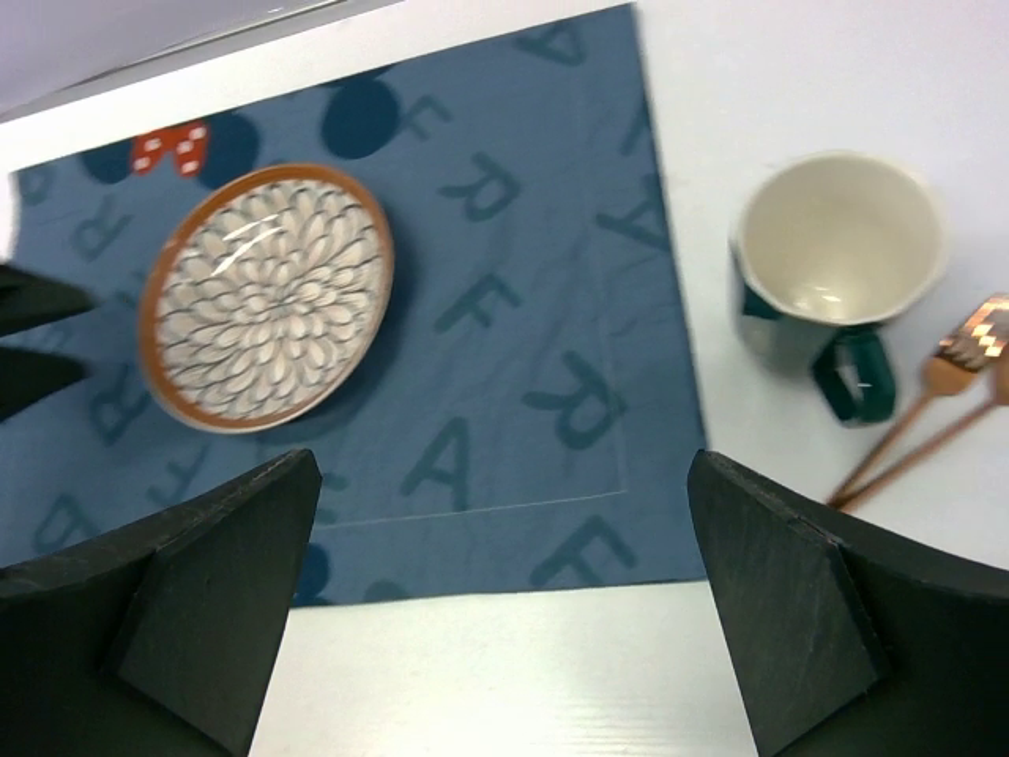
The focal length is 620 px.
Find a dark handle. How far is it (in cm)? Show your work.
Pixel: (867, 402)
Opposite edges: (839, 332), (869, 423)
Apparent size = sqrt((869 - 839)^2 + (423 - 332)^2) = 96 px
Real size: about 4.0 cm
Depth = focal length * real size / apparent size = 620 * 4.0 / 96 = 25.8 cm
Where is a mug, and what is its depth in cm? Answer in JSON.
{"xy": [839, 237], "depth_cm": 27.9}
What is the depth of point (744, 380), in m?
0.36
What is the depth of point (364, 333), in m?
0.42
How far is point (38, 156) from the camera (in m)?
0.60
